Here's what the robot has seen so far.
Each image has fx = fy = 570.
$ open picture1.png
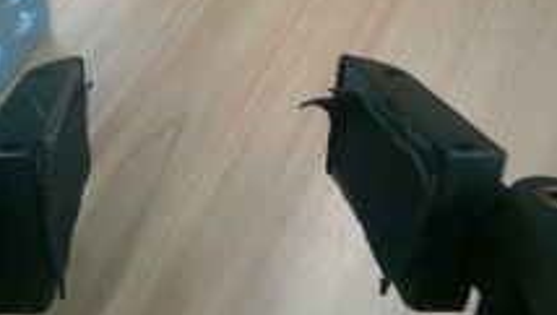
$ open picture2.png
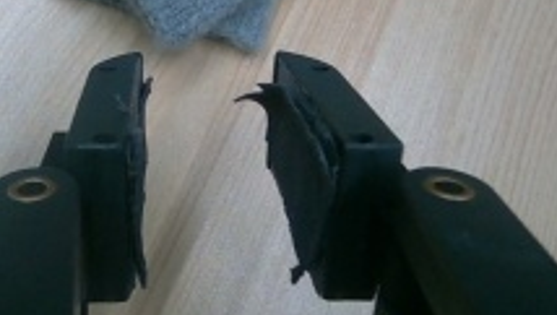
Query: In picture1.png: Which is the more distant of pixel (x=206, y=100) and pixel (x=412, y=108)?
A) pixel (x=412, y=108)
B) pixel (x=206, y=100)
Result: B) pixel (x=206, y=100)
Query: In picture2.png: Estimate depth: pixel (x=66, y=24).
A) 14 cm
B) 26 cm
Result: A) 14 cm
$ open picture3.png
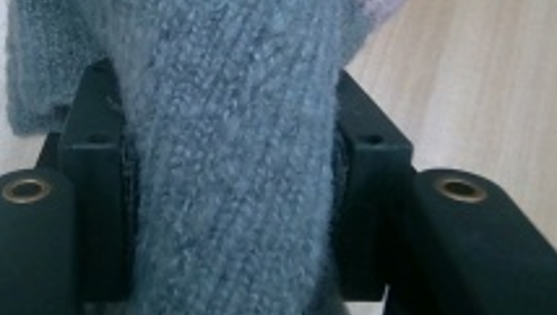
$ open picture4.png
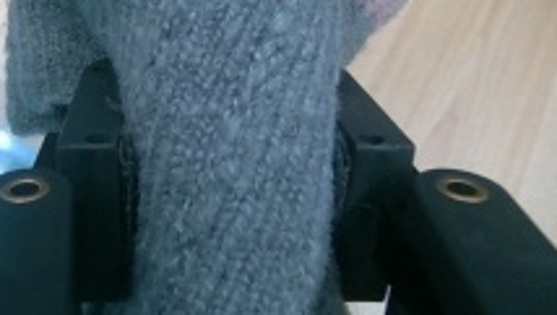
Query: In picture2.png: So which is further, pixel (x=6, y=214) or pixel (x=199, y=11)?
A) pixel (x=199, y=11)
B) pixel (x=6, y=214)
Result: A) pixel (x=199, y=11)
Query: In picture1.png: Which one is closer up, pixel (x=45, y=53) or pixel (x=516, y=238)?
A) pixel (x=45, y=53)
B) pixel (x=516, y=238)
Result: B) pixel (x=516, y=238)
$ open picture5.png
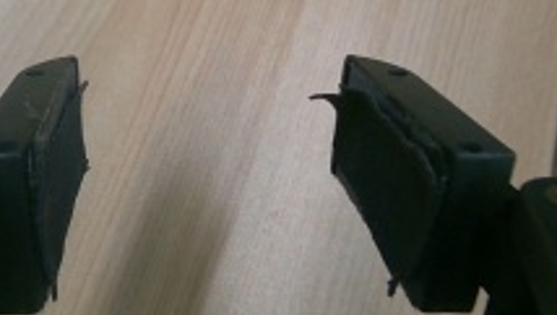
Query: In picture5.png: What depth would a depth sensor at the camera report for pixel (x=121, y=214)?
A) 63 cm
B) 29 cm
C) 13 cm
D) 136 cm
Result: C) 13 cm
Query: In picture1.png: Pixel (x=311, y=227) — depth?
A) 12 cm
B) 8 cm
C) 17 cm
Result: C) 17 cm
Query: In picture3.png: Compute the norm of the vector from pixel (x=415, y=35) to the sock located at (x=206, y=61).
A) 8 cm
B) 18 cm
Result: B) 18 cm
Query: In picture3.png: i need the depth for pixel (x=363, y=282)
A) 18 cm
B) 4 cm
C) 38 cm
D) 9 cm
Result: D) 9 cm
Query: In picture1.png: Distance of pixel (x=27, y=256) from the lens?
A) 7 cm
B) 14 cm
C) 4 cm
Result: A) 7 cm
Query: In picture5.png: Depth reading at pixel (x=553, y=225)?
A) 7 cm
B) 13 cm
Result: A) 7 cm
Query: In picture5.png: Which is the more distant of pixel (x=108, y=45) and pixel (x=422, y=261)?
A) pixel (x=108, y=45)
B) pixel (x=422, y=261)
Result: A) pixel (x=108, y=45)
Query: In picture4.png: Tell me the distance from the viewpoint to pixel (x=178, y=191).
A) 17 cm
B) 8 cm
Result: B) 8 cm
